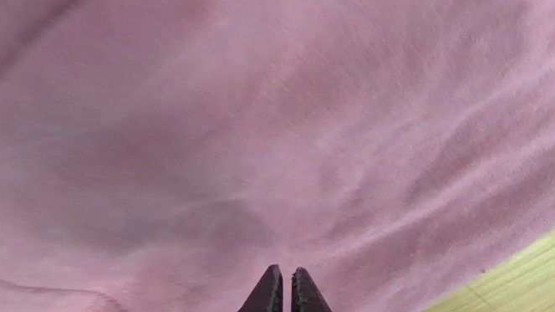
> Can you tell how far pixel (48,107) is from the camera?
11.0 centimetres
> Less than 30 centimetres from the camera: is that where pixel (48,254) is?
Yes
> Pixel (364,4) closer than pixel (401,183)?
Yes
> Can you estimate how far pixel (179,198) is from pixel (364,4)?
6.4 centimetres
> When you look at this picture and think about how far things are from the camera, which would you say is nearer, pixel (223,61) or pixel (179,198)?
Pixel (223,61)
